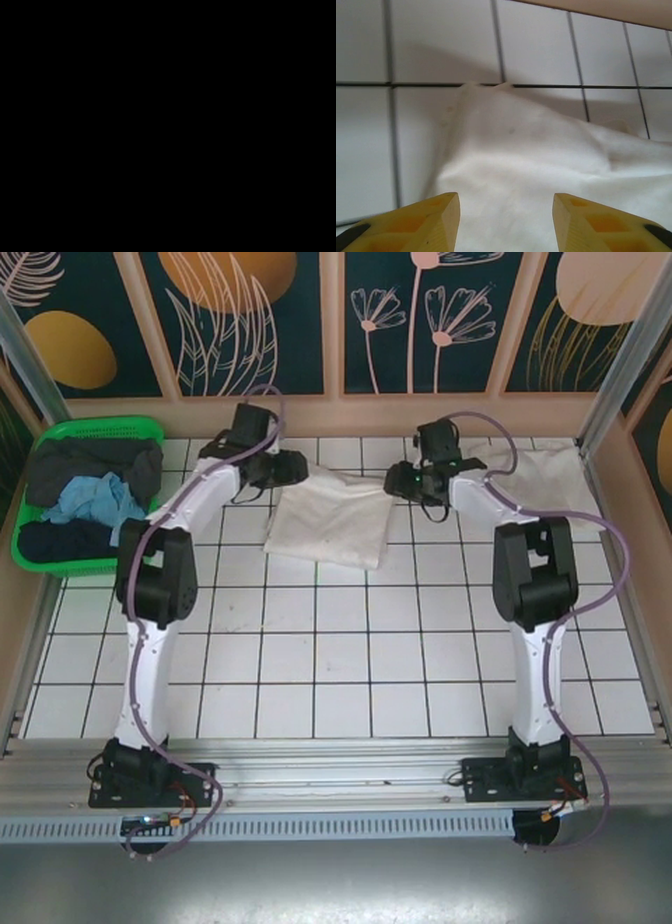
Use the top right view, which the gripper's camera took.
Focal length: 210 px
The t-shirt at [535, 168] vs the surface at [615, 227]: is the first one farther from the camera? Yes.
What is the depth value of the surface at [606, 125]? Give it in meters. About 0.247 meters.
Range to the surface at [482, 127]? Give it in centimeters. About 15.3 centimeters.
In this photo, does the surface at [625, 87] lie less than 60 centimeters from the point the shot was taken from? Yes.
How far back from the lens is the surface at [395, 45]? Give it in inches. About 6.8 inches.
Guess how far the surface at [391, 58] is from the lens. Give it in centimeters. About 17.1 centimeters.
